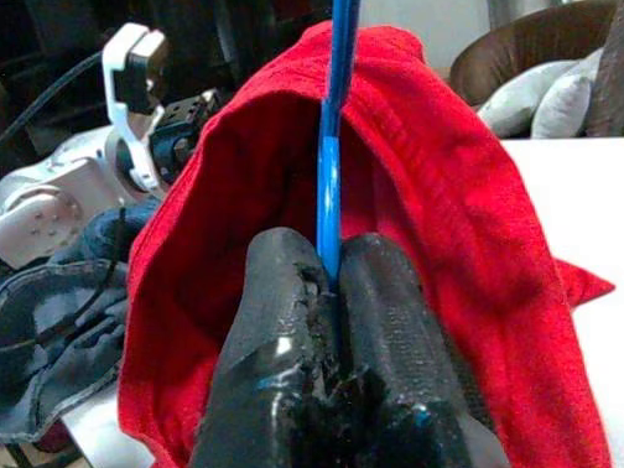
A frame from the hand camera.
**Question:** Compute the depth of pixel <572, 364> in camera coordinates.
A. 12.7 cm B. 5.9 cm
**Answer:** A

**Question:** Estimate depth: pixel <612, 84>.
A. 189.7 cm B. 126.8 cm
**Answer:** B

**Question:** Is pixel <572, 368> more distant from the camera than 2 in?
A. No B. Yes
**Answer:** B

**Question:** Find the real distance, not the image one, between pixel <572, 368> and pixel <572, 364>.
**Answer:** 0.1 cm

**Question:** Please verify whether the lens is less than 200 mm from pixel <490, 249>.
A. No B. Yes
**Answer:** B

